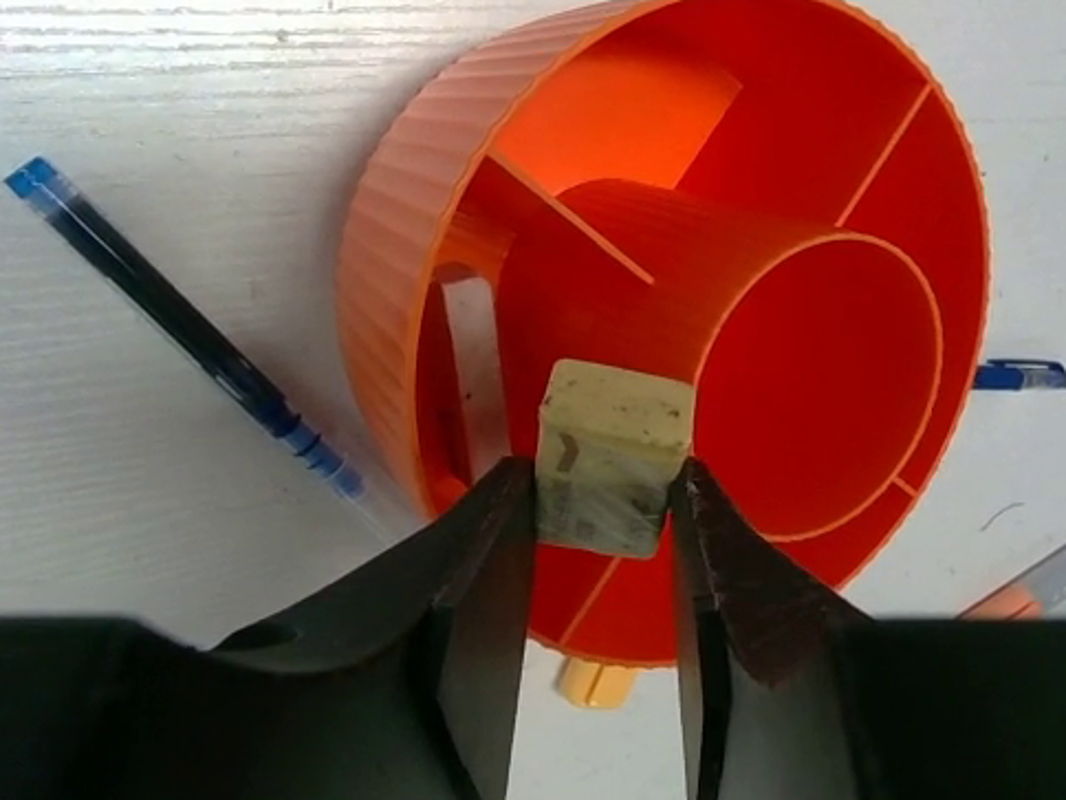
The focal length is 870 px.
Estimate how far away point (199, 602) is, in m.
0.239
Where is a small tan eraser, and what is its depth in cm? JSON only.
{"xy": [617, 426], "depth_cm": 12.8}
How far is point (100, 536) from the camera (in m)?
0.222
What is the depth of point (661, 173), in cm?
25.4
